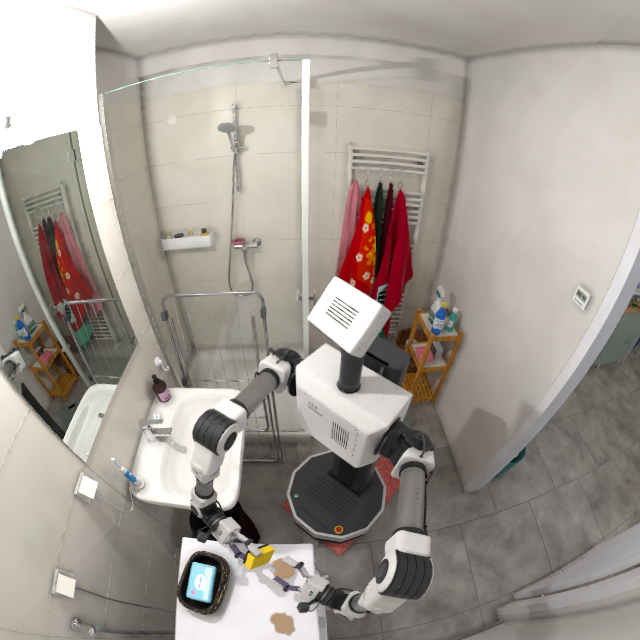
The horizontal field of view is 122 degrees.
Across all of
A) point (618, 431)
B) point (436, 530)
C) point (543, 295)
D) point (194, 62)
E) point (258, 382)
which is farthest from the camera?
point (618, 431)

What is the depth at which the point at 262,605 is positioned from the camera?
2.052 feet

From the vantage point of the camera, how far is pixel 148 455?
3.380 feet

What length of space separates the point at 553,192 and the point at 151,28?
6.354 ft

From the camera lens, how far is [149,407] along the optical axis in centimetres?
121.8

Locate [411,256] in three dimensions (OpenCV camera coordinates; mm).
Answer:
(638, -443, 2005)

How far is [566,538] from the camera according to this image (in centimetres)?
121.0

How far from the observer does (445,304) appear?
5.669 ft

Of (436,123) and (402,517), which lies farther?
(436,123)

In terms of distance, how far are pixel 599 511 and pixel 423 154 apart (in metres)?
3.001

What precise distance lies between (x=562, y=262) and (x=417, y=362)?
127.2 centimetres

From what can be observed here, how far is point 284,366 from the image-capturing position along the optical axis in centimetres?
91.5

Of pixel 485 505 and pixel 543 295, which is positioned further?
pixel 485 505

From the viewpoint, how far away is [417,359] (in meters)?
2.081

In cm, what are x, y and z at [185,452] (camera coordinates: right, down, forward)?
(-60.1, 59.2, 116.6)

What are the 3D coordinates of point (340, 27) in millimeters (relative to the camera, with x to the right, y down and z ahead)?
(108, -1542, 1051)

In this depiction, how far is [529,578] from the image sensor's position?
1.069 m

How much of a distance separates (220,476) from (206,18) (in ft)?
6.682

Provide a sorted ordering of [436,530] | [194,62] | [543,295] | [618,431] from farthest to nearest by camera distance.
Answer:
[618,431]
[436,530]
[194,62]
[543,295]

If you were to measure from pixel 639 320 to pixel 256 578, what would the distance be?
417.3 centimetres

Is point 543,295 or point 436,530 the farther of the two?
point 436,530

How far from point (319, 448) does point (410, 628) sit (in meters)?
1.383

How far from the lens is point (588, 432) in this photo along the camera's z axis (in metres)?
1.877
